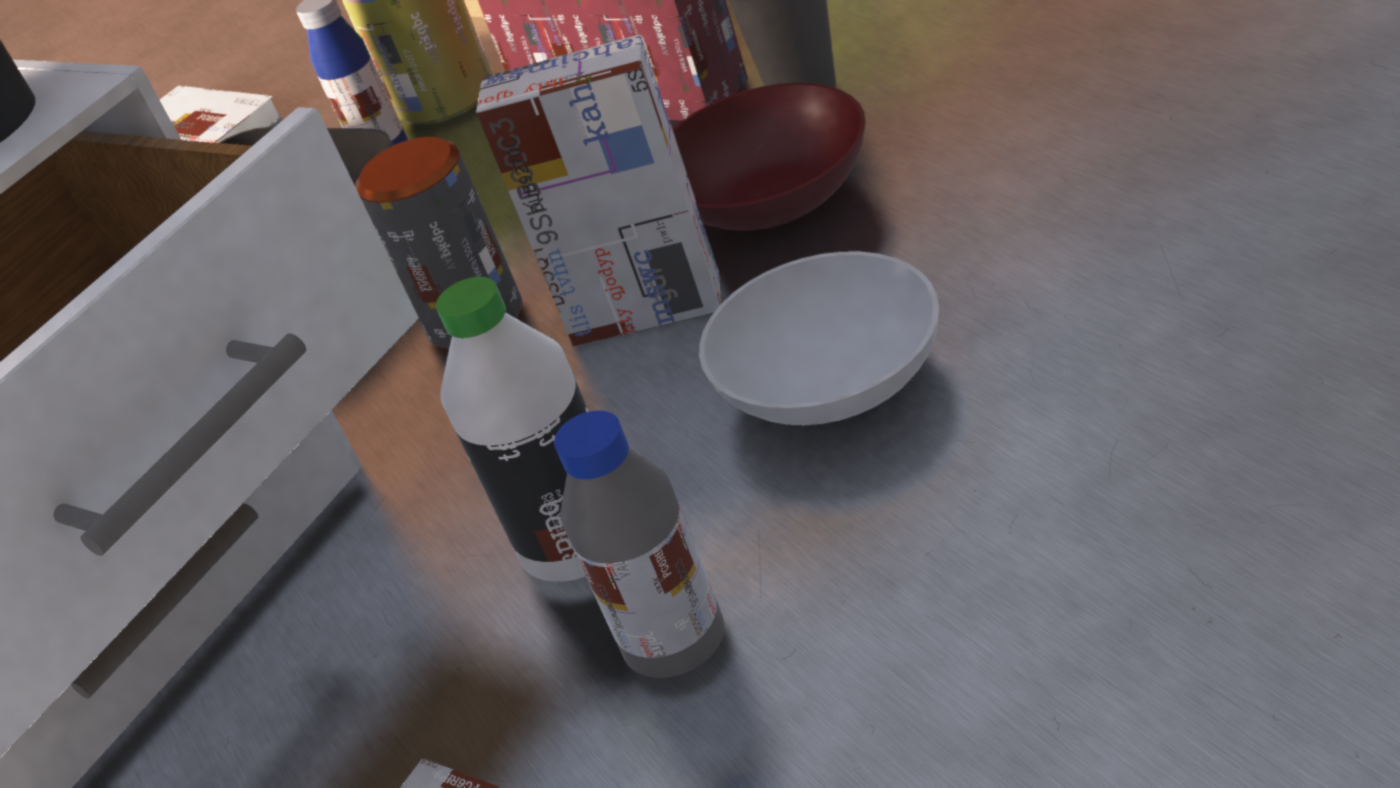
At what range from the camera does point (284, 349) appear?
2.181 ft

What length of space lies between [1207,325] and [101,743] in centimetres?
60.7

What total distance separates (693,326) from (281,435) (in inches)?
12.17

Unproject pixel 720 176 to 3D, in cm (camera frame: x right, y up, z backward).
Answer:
(1.4, 14.6, -106.2)

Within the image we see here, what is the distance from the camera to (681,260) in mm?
934

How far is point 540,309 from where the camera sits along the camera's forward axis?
1.014m

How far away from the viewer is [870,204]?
100.3 centimetres

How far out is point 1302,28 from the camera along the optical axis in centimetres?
102.1

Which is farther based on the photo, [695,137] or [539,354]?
[695,137]

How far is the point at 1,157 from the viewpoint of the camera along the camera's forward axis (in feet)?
2.408

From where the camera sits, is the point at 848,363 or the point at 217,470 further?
the point at 848,363

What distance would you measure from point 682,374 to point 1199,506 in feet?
1.023

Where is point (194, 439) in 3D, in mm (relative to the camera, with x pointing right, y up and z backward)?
(-202, -18, -632)

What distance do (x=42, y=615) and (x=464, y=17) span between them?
2.366ft

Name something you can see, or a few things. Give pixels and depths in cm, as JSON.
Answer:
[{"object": "bottle", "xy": [511, 420], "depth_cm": 74.7}]

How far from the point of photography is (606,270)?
3.074ft

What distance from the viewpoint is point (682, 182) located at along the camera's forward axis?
3.005ft

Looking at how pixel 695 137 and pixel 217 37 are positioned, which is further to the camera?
pixel 217 37
